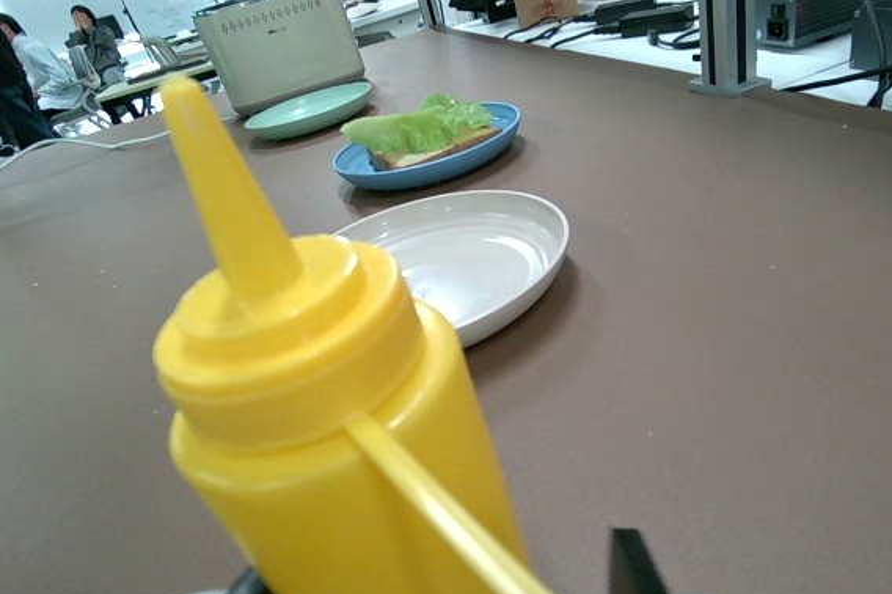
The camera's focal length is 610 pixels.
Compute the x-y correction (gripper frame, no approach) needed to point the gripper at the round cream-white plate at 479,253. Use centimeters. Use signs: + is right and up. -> -0.5, 8.1
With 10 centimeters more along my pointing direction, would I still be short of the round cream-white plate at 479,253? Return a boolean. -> True
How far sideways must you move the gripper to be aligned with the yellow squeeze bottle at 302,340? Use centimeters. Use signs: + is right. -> -1.7
